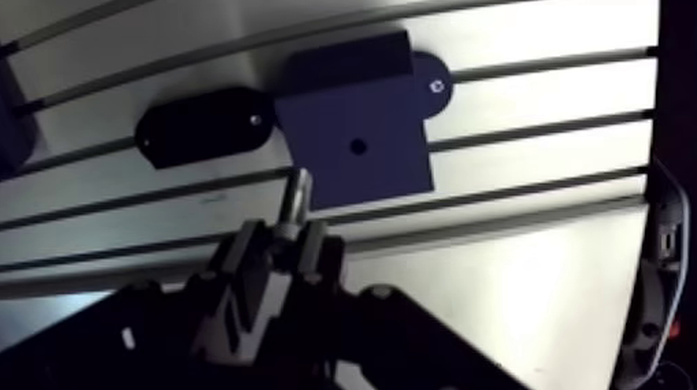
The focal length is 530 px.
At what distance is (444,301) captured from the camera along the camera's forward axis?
440mm

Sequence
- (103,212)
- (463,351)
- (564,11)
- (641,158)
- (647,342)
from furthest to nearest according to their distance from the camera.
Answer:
(647,342), (103,212), (641,158), (564,11), (463,351)

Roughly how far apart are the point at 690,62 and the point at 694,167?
378 mm

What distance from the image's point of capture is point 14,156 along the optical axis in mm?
344

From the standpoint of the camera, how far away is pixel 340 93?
26.6 centimetres

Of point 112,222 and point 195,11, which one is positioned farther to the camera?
point 112,222

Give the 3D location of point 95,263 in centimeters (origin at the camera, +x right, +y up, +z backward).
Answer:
(-23.5, -6.3, -44.3)

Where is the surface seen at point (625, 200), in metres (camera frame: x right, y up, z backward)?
(0.222, -0.005, -0.381)

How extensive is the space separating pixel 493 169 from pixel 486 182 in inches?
0.49

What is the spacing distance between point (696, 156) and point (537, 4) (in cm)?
142.4

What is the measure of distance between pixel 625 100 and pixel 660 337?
258 millimetres

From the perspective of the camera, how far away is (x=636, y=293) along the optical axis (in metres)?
0.451

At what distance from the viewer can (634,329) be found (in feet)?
1.511

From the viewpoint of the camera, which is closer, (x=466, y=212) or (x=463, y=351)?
(x=463, y=351)

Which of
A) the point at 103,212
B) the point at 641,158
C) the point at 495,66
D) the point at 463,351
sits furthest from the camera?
the point at 103,212

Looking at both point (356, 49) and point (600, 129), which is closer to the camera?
point (356, 49)

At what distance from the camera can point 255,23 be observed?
0.314 metres

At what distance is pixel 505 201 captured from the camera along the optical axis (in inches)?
15.32

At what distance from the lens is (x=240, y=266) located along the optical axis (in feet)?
0.475

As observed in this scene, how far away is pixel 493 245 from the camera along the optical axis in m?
0.401

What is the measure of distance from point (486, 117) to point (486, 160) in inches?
1.42

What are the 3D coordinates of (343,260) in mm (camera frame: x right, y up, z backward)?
(-2, -20, -156)

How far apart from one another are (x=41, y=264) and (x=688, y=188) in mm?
1701
